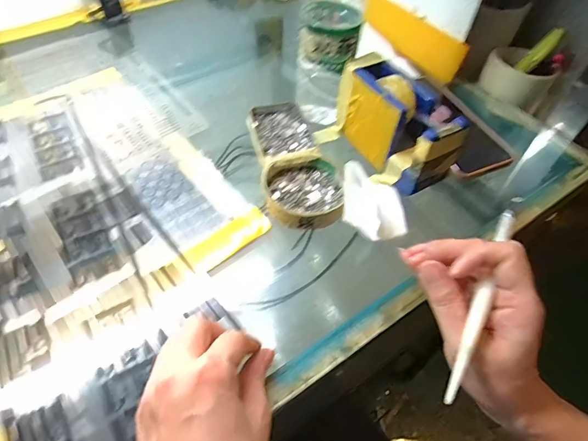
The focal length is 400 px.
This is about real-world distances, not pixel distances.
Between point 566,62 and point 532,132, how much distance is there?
0.337 feet

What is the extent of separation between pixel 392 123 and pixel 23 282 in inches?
13.71

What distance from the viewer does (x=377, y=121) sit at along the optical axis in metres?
0.39

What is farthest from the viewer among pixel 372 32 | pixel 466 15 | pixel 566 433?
pixel 372 32

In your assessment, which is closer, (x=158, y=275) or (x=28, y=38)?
(x=158, y=275)

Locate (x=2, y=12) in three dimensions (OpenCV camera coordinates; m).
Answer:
(-0.416, -0.297, 0.567)

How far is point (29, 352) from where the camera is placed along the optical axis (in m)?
0.29

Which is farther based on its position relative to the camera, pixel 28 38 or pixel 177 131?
pixel 28 38

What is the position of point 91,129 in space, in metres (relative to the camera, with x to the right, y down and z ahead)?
(-0.226, -0.102, 0.444)

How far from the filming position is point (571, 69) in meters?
0.49

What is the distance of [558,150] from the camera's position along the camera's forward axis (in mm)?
465

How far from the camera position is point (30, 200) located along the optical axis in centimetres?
37.6

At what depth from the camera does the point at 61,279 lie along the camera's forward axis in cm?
32.7

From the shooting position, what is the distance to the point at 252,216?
0.38 m

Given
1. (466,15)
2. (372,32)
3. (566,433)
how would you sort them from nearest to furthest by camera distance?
(566,433), (466,15), (372,32)

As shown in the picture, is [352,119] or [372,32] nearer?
[352,119]

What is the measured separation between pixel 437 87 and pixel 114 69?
0.42 metres

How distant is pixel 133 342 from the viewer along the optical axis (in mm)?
298

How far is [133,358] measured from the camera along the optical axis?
291mm

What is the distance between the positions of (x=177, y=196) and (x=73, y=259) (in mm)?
106

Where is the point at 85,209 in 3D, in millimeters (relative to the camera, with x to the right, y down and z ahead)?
(-196, -10, 374)

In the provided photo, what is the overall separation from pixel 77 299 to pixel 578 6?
0.68 metres

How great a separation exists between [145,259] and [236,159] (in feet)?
1.12
